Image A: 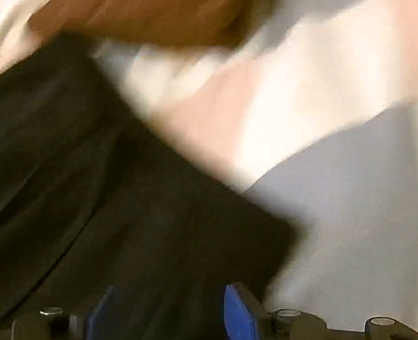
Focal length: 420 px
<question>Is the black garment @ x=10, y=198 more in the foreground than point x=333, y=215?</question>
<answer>no</answer>
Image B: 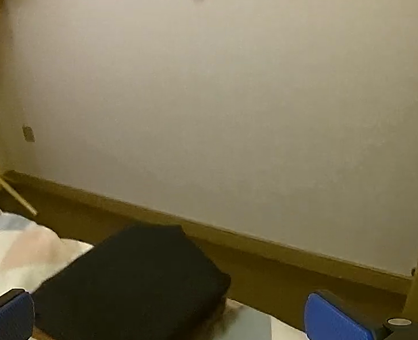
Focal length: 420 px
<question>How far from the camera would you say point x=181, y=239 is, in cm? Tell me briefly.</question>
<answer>Its depth is about 65.9 cm.</answer>
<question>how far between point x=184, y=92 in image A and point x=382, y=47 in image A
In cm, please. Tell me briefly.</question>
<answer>I'd say 15.0 cm.</answer>
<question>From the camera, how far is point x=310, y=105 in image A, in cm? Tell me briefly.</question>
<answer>About 25.8 cm from the camera.</answer>
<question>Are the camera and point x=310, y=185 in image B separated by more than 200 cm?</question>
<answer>no</answer>
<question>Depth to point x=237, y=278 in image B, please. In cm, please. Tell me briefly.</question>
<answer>I'd say 153.7 cm.</answer>
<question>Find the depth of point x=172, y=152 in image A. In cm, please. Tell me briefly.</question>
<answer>About 27.5 cm from the camera.</answer>
